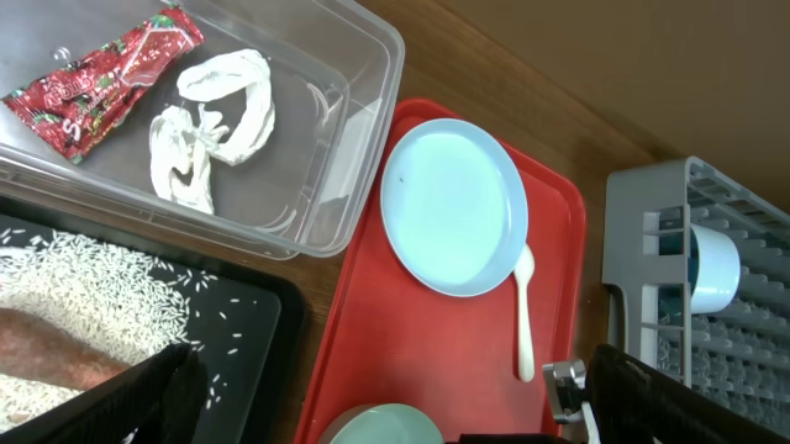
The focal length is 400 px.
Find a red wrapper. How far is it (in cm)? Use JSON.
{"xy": [75, 104], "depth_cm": 27.4}
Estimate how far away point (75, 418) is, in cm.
6.0
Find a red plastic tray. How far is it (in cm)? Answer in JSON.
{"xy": [417, 345], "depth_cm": 38.7}
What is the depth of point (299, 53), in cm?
36.0
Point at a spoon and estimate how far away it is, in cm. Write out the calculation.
Location: (525, 265)
Edge pixels: (523, 247), (523, 381)
Span in pixels = 381 - 247 = 134 px
True span ~ 14.9 cm
Distance = focal length * true span / span in pixels = 400 * 14.9 / 134 = 44.5 cm
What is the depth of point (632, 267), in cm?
50.1
